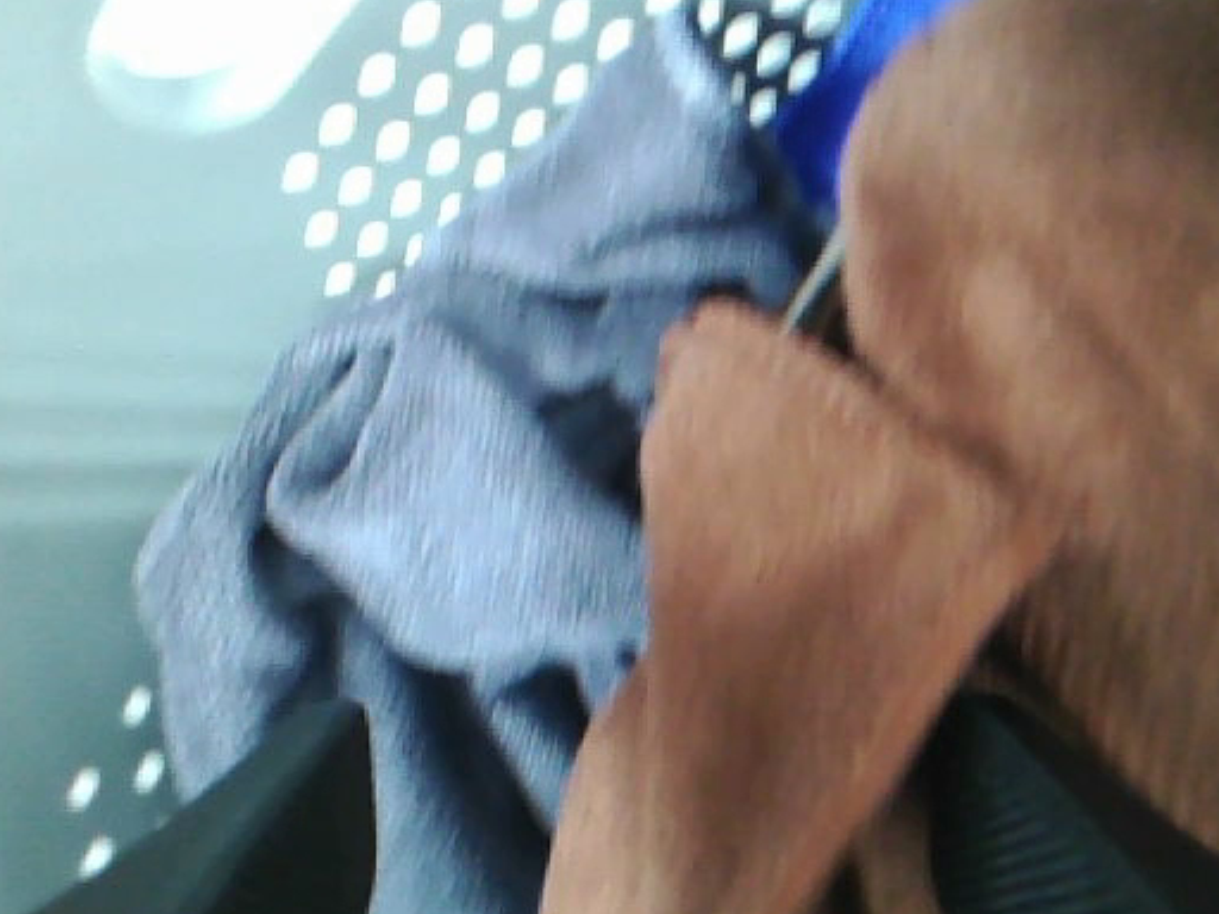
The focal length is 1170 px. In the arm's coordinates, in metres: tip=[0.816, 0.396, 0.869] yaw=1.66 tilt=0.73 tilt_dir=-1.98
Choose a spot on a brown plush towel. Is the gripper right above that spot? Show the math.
Brown plush towel: at (1129, 429)
Going straight down, the gripper lands at: (664, 777)
Gap right in the picture ≈ 0.037 m
Gap up in the picture ≈ 0.038 m
Picture right, in the arm's axes = (cos(yaw), sin(yaw)) = (cos(1.66), sin(1.66)) = (-0.089, 0.996)
Picture up, in the arm's axes = (-sin(yaw), cos(yaw)) = (-0.996, -0.089)
Move = gap right × picture right + gap up × picture up = 0.037 × (-0.089, 0.996) + 0.038 × (-0.996, -0.089) = (-0.041, 0.033) m
Goal = tip + move = (0.816, 0.396) + (-0.041, 0.033) = (0.775, 0.429) m
Distance to move = √((-0.041)² + 0.033²) = 0.053 m
Lined up (within 0.02 m)? 0.053 ≥ 0.02, so no
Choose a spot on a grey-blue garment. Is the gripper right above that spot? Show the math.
Grey-blue garment: at (417, 551)
Going straight down, the gripper lands at: (664, 777)
Gap right in the picture ≈ -0.057 m
Gap up in the picture ≈ 0.018 m
Picture right, in the arm's axes = (cos(yaw), sin(yaw)) = (cos(1.66), sin(1.66)) = (-0.089, 0.996)
Picture up, in the arm's axes = (-sin(yaw), cos(yaw)) = (-0.996, -0.089)
Move = gap right × picture right + gap up × picture up = -0.057 × (-0.089, 0.996) + 0.018 × (-0.996, -0.089) = (-0.013, -0.058) m
Goal = tip + move = (0.816, 0.396) + (-0.013, -0.058) = (0.803, 0.338) m
Distance to move = √((-0.013)² + (-0.058)²) = 0.059 m
Lined up (within 0.02 m)? 0.059 ≥ 0.02, so no
